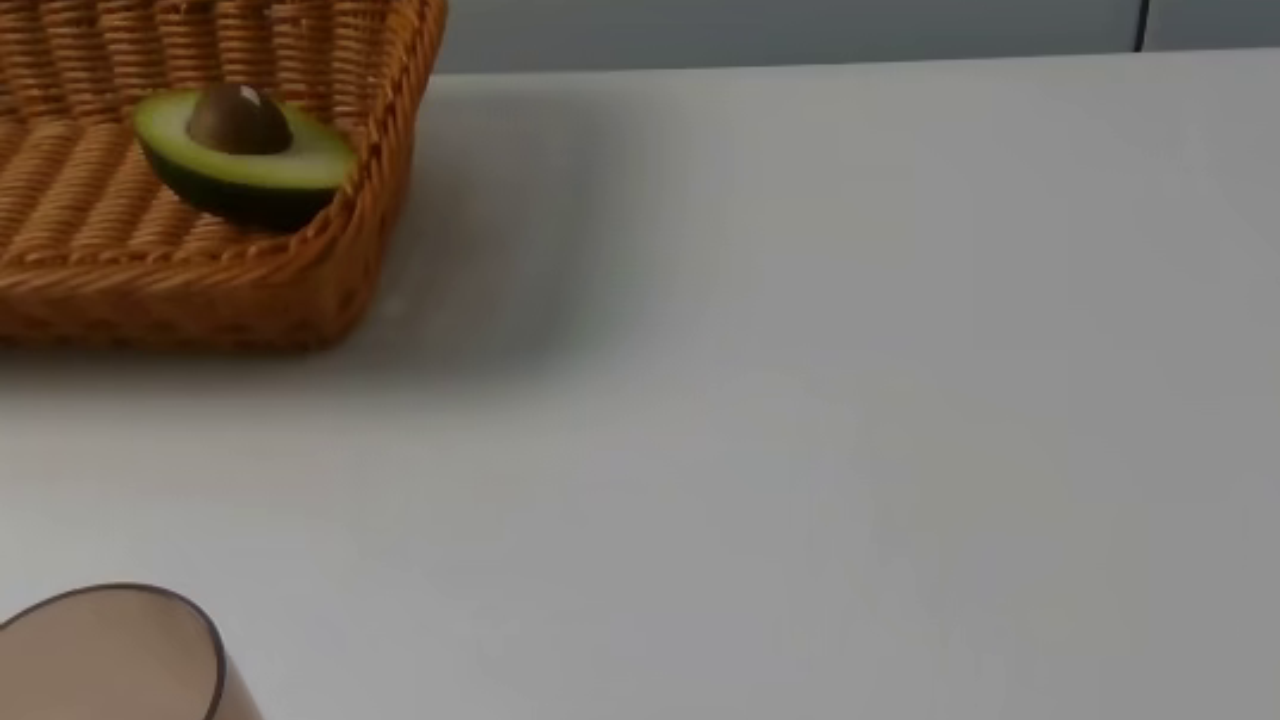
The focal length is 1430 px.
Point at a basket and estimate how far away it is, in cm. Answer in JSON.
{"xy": [108, 261], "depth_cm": 48.7}
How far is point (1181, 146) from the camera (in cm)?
60.0
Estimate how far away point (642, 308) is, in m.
0.552
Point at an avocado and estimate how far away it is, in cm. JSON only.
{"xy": [246, 156], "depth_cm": 55.0}
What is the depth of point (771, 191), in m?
0.595
